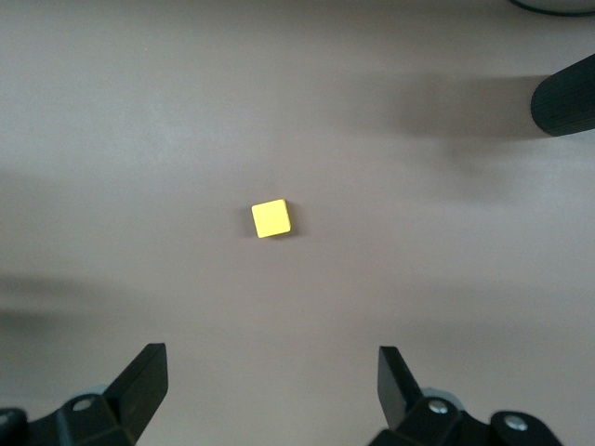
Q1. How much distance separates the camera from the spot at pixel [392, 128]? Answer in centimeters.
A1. 57.1 cm

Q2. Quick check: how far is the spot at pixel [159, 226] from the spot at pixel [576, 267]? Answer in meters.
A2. 0.687 m

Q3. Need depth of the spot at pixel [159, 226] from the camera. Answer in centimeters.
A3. 59.7 cm

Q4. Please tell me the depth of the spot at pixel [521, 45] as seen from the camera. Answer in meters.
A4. 0.553 m

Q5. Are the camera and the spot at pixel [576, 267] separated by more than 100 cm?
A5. no

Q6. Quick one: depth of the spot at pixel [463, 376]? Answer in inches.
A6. 23.7 in

